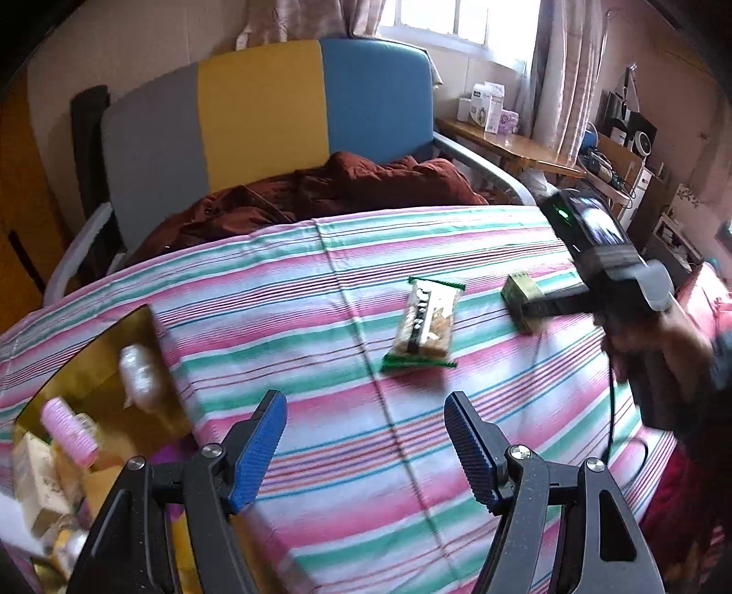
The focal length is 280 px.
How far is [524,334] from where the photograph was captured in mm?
272

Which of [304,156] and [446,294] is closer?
[446,294]

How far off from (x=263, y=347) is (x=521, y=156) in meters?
0.96

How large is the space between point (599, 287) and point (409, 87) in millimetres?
915

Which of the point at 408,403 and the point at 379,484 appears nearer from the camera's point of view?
the point at 379,484

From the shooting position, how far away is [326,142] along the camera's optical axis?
727mm

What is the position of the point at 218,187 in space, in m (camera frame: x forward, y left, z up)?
(0.709, 0.445, 0.407)

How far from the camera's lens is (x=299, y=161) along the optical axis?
74.2cm

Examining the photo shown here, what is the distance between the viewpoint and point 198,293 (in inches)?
11.25

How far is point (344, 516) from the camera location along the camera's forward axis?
0.513ft

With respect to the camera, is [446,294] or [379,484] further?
[446,294]

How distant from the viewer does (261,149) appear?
681 mm

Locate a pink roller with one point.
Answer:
[69, 430]

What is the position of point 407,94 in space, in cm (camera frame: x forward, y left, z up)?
(69.5, -14.4, 74.2)

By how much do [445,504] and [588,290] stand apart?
0.606ft

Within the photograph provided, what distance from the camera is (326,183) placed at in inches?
24.63

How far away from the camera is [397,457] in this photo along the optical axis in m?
0.19

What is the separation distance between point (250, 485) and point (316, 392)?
14.7cm
